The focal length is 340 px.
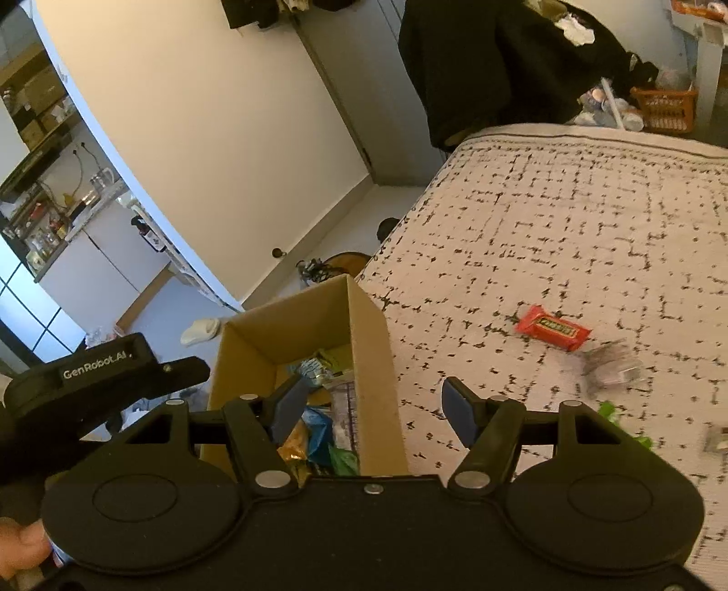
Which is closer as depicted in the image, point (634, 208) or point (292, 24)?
point (634, 208)

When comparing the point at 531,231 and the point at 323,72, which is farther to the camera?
the point at 323,72

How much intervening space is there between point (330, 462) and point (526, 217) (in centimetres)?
34.4

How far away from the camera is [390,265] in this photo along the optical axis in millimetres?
424

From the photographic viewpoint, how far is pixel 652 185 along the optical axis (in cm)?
31.1

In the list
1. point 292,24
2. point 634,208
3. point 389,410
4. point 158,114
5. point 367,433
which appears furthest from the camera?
point 292,24

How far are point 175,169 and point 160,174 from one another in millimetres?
57

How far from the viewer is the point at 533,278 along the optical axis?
32.2 centimetres

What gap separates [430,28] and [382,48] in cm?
67.5

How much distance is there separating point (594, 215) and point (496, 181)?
157 millimetres

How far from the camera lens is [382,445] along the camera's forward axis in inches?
8.49

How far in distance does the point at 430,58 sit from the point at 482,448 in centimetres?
67.7

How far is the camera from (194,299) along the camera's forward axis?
5.209ft

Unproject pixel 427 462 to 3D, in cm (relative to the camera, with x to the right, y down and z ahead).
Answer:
(4.4, 13.3, 25.3)

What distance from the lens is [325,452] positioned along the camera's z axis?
0.817 feet

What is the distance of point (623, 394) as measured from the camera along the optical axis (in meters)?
0.206

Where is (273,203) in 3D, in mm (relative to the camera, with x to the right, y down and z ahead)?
(-394, -376, 1264)

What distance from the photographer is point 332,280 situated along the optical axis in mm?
299

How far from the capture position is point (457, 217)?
1.435 ft

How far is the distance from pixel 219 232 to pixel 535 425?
1245 millimetres

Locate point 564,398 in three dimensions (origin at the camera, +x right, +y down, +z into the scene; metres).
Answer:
(0.153, 0.079, 0.233)

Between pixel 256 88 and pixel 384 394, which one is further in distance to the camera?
pixel 256 88

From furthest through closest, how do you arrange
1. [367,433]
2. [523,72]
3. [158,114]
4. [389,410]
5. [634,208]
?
[158,114] → [523,72] → [634,208] → [389,410] → [367,433]
